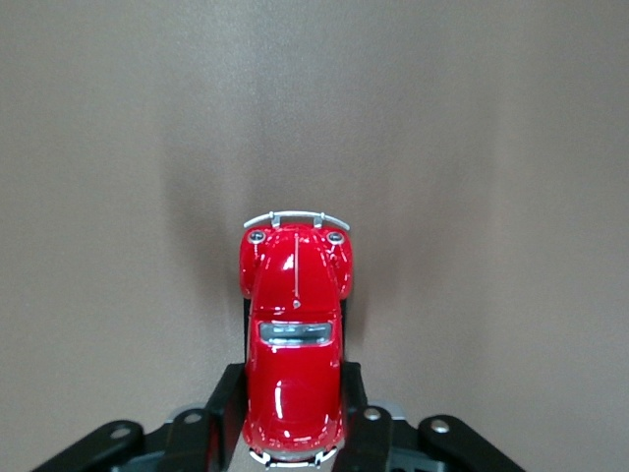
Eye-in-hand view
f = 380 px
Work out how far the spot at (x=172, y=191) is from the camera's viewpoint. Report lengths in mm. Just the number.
159
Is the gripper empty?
No, the gripper is holding something between its jaws.
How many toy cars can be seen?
One toy car.
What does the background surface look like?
It is a plain, smooth grey-beige surface with soft shadows and reflections on it.
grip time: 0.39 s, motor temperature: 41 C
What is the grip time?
The grip time is 0.39 s.
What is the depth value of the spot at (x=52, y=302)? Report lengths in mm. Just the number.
163
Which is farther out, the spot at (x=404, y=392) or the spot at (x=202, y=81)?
spot at (x=404, y=392)
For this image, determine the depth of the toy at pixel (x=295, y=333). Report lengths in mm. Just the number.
137
